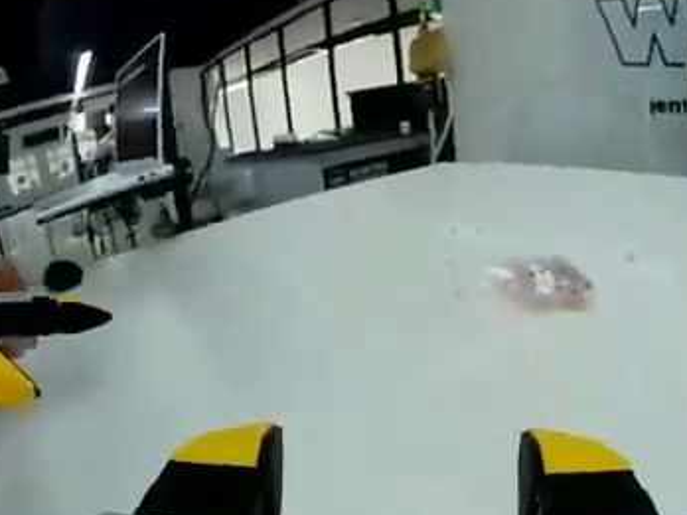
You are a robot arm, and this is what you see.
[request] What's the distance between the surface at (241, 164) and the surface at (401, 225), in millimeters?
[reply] Approx. 2289 mm.
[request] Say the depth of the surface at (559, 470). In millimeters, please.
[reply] Approx. 75 mm.
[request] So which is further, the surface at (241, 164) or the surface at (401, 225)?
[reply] The surface at (241, 164).
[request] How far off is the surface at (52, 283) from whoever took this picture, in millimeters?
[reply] Approx. 539 mm.
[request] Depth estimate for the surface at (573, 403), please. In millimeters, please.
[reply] Approx. 203 mm.
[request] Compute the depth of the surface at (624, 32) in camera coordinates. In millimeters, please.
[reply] Approx. 1809 mm.
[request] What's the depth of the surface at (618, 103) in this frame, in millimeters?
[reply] Approx. 974 mm.
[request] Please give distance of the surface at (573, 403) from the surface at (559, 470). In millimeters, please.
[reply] Approx. 157 mm.
